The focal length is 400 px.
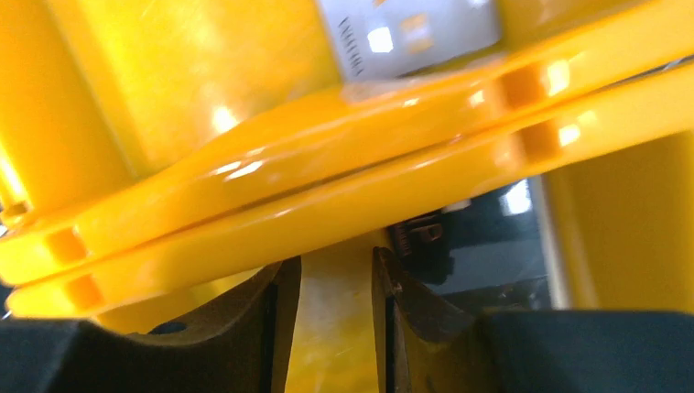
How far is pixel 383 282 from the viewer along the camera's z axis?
11.8 centimetres

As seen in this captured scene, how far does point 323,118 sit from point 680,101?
0.199 ft

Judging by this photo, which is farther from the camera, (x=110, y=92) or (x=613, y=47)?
(x=110, y=92)

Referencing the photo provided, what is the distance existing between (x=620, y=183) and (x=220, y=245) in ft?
0.299

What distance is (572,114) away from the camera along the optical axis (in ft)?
0.220

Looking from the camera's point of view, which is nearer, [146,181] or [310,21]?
[146,181]

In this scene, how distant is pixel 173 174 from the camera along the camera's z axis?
0.249 feet

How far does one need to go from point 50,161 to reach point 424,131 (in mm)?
114

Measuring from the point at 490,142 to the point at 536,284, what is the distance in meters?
0.103

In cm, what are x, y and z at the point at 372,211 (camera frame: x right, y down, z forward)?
(0.5, 0.3, 7.4)

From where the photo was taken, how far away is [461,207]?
0.145 m

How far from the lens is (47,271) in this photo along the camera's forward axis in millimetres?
80

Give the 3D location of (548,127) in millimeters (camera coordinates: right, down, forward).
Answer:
(35, -12, 68)

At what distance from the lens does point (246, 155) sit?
7.3 cm

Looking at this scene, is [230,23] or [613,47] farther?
[230,23]

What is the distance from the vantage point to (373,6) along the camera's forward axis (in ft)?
0.429

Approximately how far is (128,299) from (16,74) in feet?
0.282

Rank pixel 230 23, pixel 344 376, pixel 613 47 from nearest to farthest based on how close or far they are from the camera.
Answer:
pixel 613 47 < pixel 230 23 < pixel 344 376

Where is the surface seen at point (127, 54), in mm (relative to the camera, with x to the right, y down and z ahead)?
(-77, -50, 141)

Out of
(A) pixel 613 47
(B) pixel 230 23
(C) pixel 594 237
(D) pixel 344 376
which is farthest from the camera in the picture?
(D) pixel 344 376

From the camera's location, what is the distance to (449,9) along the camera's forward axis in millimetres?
129

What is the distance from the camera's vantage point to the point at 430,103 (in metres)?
0.069

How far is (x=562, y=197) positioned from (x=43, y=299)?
14.3cm
